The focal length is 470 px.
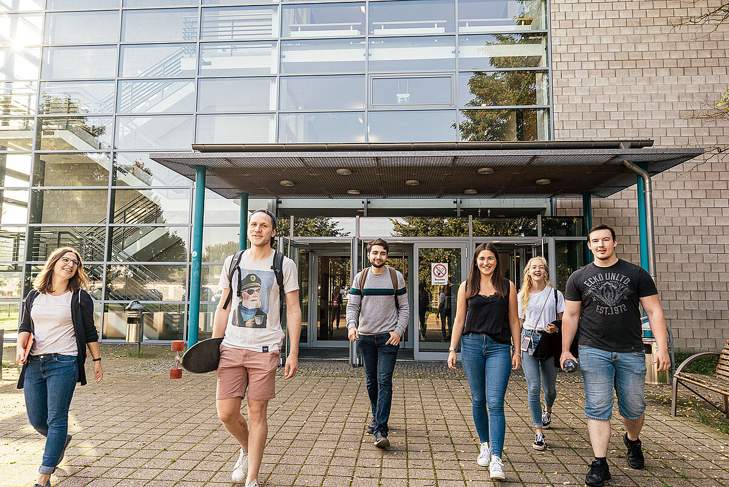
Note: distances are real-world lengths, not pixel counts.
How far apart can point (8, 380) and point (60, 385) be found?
5.46 metres

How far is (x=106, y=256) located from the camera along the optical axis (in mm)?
12008

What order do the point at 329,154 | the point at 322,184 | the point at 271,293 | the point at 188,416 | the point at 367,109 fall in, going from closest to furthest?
the point at 271,293, the point at 188,416, the point at 329,154, the point at 322,184, the point at 367,109

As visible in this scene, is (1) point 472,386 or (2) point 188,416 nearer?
(1) point 472,386

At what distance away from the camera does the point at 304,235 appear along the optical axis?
10047 mm

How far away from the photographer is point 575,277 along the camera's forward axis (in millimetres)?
3877

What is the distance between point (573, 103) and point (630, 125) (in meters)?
1.39

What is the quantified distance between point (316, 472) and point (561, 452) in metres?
2.26

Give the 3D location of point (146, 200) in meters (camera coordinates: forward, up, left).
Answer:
(12.16, 1.11, 5.61)

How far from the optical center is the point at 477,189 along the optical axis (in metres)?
10.4

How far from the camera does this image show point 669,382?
7.68 metres

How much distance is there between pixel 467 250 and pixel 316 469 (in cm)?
657

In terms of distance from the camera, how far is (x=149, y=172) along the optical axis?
40.2 ft

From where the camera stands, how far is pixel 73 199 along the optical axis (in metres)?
12.4

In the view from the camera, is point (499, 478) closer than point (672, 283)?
Yes

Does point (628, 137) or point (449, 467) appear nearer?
point (449, 467)

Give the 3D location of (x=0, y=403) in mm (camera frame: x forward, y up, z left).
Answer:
(5992, -2030, 4620)

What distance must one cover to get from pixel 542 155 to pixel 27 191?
12.9 meters

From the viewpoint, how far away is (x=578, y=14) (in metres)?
11.4

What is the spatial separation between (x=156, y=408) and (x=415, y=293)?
17.9 ft

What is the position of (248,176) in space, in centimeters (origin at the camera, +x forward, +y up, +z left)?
(908, 130, 224)

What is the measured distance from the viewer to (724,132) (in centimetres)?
1065

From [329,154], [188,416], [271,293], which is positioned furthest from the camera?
[329,154]
